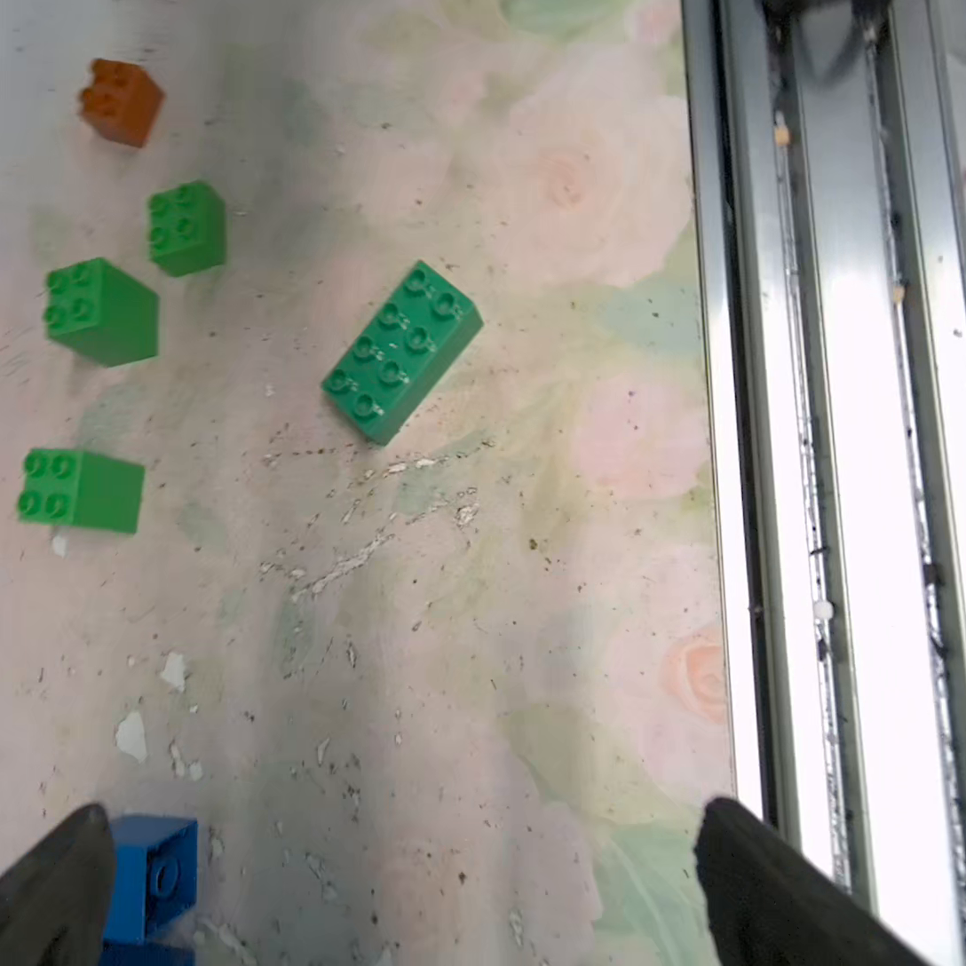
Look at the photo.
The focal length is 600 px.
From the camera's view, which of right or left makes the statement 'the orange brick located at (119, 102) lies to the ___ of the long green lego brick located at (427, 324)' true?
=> left
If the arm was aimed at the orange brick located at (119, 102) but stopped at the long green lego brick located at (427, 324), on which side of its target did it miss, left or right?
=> right
